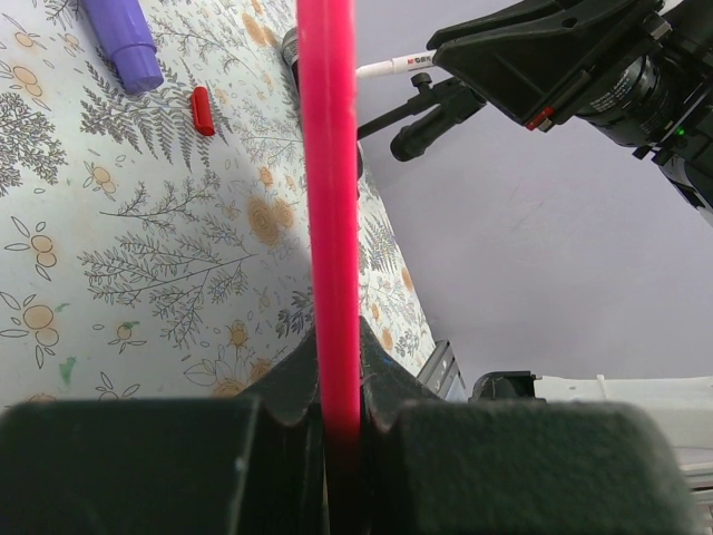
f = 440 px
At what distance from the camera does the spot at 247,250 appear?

approx. 13.9 inches

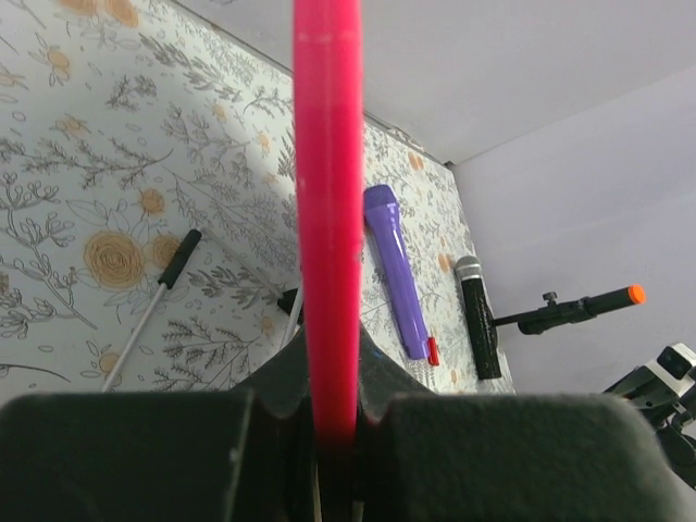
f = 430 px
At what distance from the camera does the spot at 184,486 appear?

approx. 1.3 inches

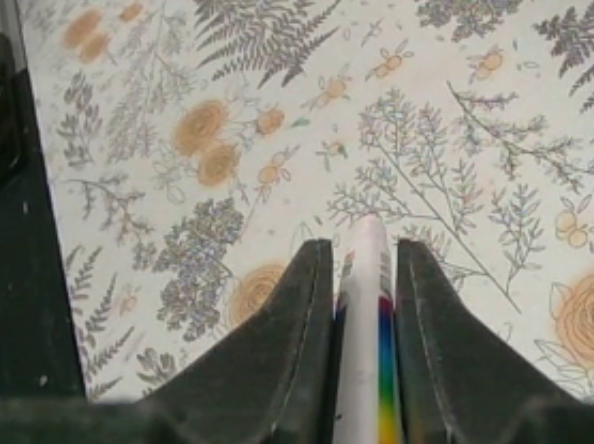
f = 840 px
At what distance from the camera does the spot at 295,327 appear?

approx. 4.2 inches

